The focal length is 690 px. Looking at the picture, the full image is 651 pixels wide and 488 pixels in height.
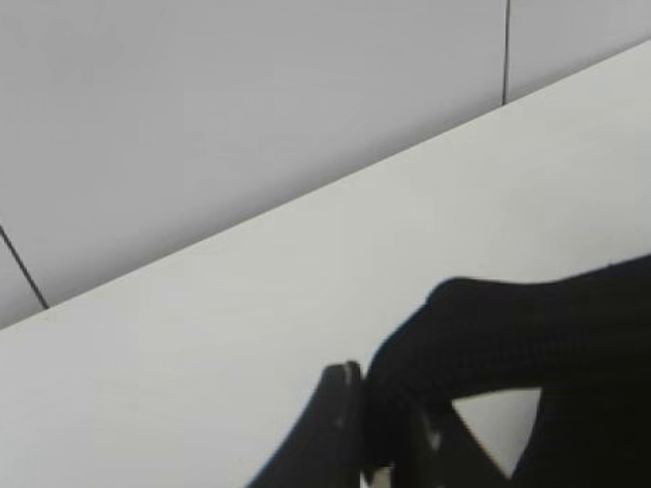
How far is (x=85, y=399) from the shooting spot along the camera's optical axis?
377 millimetres

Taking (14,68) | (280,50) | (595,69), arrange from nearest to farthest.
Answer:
(14,68) < (280,50) < (595,69)

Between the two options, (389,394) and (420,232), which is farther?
(420,232)

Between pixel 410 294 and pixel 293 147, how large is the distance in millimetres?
142

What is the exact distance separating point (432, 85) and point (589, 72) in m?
0.156

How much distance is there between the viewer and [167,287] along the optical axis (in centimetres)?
43.4

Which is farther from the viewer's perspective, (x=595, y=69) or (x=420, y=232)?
(x=595, y=69)

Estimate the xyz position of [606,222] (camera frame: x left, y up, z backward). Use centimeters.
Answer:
(-17.9, 1.4, -43.5)

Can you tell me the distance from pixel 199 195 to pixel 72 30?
13.3 centimetres

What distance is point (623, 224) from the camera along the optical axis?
0.431 metres

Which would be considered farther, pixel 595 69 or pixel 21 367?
pixel 595 69

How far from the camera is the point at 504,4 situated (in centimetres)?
50.7

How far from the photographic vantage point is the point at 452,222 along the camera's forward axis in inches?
17.75

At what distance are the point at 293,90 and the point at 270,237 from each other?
0.320ft

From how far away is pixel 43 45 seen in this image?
0.365 m

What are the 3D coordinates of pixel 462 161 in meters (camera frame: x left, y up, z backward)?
(-0.100, 0.060, -0.499)

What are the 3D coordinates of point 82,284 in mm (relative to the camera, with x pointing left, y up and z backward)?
(155, -26, -457)

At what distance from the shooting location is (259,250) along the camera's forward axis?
450 millimetres

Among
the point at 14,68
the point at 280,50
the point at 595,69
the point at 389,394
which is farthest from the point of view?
the point at 595,69

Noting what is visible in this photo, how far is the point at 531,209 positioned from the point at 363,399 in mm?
374

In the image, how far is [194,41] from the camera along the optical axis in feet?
1.323

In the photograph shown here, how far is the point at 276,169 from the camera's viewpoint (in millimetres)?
485

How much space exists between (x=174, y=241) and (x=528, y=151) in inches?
10.23
